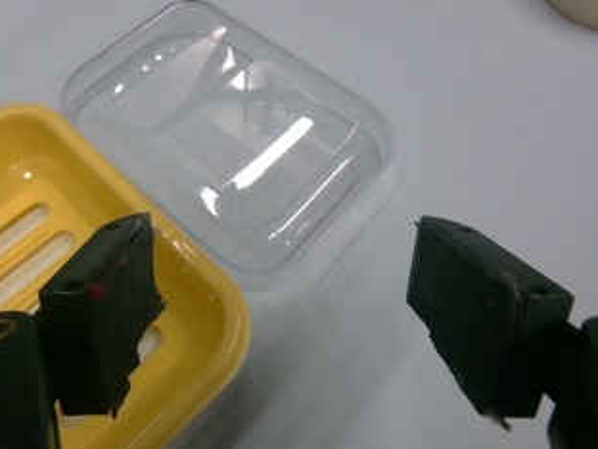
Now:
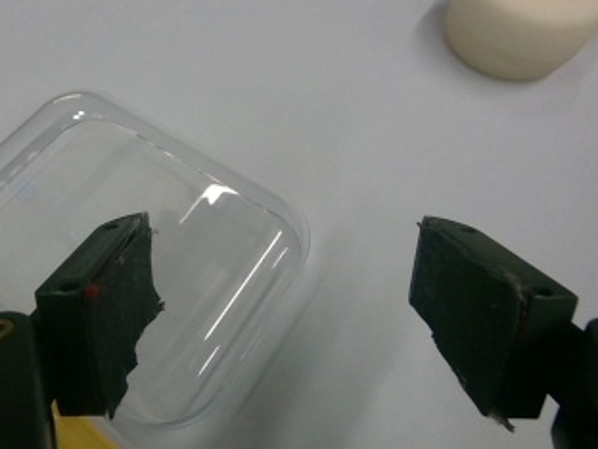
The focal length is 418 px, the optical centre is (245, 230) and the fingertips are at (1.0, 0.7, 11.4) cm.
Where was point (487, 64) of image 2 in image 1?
[582, 10]
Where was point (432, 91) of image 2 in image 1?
[522, 34]
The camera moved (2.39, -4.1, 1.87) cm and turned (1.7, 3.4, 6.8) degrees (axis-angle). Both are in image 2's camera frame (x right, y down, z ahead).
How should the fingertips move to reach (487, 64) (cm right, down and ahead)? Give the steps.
Match in image 1: (582, 10)
Lens distortion: small
With the camera's turn undone = (582, 10) rotated by (-1.7, -3.4, -6.8) degrees = (513, 0)
Disparity in y = 0 − 64 = -64 px
Pixels from centre = 0 − 230 = -230 px
Depth = (focal length × move down − pixels from centre × move ahead) / disparity = (418 × (-4.1) − (-230) × 1.87) / (-64) = (-1713.8 − (-430.1)) / (-64) = -1283.7 / (-64) = 20.1 cm
Right of the camera ≈ 11.8 cm
Down from the camera ≈ -8.1 cm
Offset = (right, down, depth) − fingertips = (11.8, -8.1, 20.1) − (1.0, 0.7, 11.4) = (10.8, -8.8, 8.7) cm
If I closed now, would that point be between the fingertips? no
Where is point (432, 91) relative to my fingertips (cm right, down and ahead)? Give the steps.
Match in image 1: (522, 34)
Lens distortion: small
With the camera's turn undone = (522, 34) rotated by (-1.7, -3.4, -6.8) degrees = (461, 27)
Disparity in y = 27 − 91 = -64 px
Pixels from centre = 27 − 230 = -203 px
Depth = (focal length × move down − pixels from centre × move ahead) / disparity = (418 × (-4.1) − (-203) × 1.87) / (-64) = (-1713.8 − (-379.61)) / (-64) = -1334.19 / (-64) = 20.8 cm
Right of the camera = (x − centre x) × depth / focal length = (432 − 245) × 20.8 / 418 = 9.3 cm
Down from the camera = (y − centre y) × depth / focal length = (91 − 230) × 20.8 / 418 = -6.9 cm
Offset = (right, down, depth) − fingertips = (9.3, -6.9, 20.8) − (1.0, 0.7, 11.4) = (8.3, -7.6, 9.4) cm
If I closed now, would that point be between the fingertips? no
